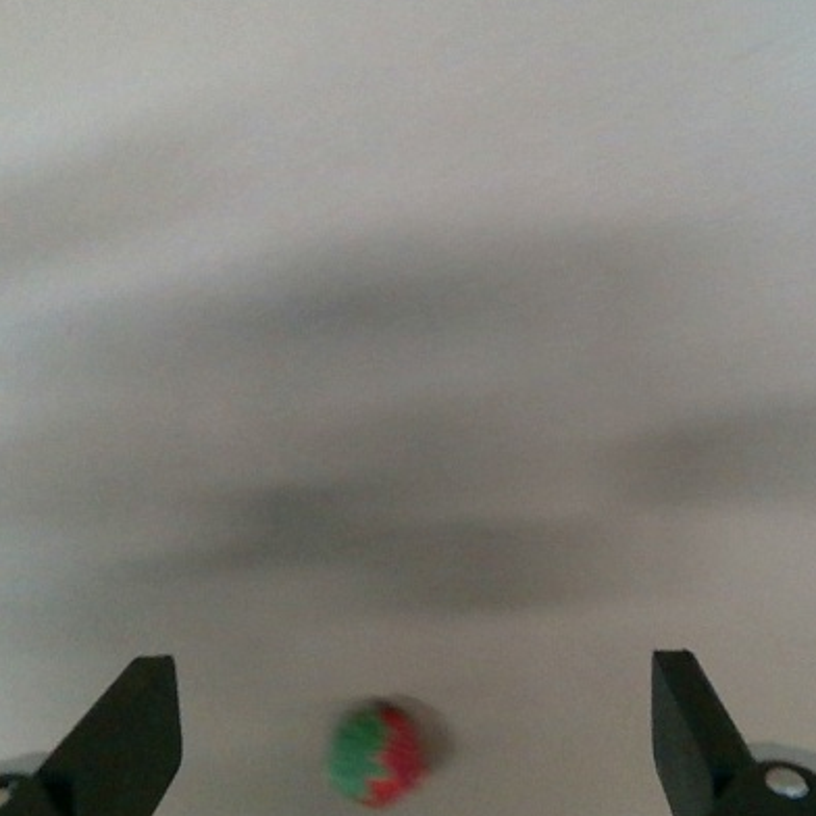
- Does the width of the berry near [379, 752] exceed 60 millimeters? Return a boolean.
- False
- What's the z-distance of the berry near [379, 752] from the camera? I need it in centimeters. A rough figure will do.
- ~27 centimeters.
